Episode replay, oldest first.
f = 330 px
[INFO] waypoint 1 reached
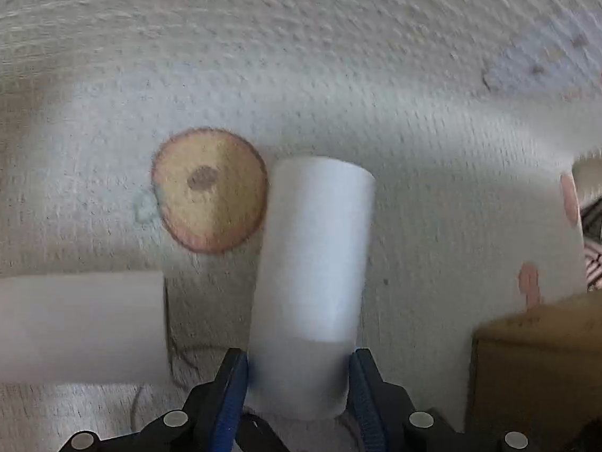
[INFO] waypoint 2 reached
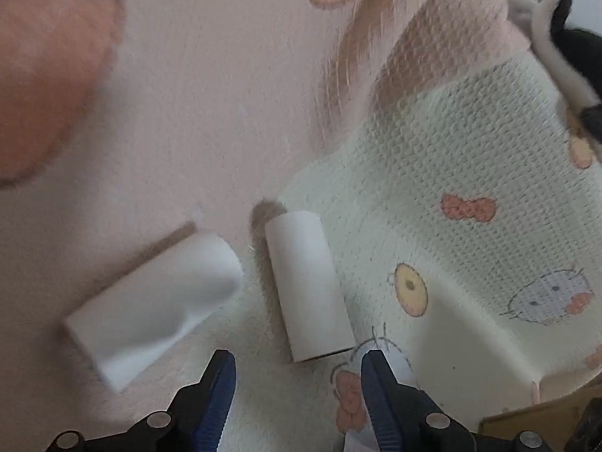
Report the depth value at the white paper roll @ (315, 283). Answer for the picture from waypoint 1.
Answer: 11.7 centimeters
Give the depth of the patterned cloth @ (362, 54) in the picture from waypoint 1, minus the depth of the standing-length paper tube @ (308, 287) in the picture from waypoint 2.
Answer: -6.0 centimeters
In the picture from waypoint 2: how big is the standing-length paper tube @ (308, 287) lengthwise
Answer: 10.5 centimeters
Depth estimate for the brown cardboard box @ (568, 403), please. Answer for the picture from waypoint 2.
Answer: 22.1 centimeters
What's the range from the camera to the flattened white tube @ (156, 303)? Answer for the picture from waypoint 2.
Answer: 15.4 centimeters
